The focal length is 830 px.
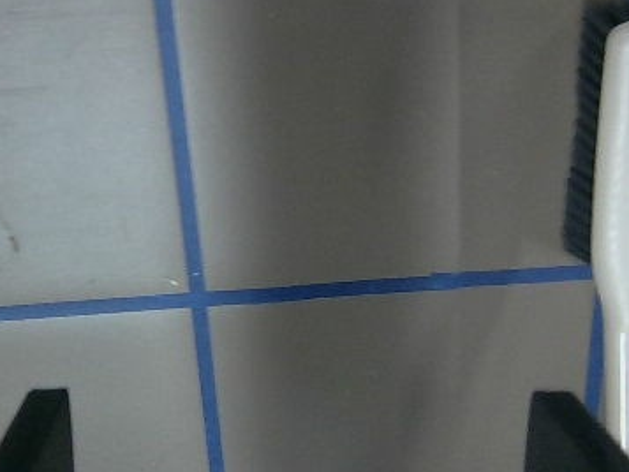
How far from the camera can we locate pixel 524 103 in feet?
1.492

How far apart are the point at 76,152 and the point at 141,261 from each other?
0.244ft

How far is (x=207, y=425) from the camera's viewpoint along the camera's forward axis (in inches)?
20.55

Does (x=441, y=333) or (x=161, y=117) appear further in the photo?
(x=441, y=333)

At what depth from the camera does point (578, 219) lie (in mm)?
486

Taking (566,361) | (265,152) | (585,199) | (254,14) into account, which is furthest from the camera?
(566,361)

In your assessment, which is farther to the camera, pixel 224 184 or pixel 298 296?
pixel 298 296

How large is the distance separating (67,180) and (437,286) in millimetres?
223

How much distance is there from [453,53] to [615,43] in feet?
0.267

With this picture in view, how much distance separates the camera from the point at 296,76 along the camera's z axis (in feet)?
1.432

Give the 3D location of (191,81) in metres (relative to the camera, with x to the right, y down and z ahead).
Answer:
(-0.065, -0.082, 0.431)

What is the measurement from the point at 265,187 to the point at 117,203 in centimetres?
8.4

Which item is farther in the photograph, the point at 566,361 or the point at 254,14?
the point at 566,361

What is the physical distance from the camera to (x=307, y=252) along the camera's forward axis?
47.9 cm

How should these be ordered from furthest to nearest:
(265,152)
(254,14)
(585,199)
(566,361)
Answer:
(566,361)
(585,199)
(265,152)
(254,14)

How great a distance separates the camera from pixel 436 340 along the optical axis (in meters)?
0.511

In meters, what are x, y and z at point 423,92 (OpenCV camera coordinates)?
(0.058, -0.077, 0.447)

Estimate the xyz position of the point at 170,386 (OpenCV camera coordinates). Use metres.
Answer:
(-0.090, 0.093, 0.507)

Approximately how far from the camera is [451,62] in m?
0.442

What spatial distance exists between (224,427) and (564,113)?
0.276 metres

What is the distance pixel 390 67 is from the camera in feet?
1.441

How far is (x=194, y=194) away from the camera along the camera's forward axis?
458mm

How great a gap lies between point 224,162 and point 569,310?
227 mm
